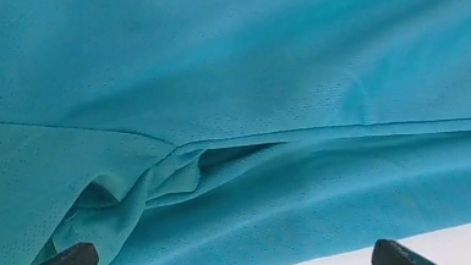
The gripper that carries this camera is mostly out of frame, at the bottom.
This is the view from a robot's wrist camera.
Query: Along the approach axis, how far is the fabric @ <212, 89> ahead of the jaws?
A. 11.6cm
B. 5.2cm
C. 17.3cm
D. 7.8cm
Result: D.
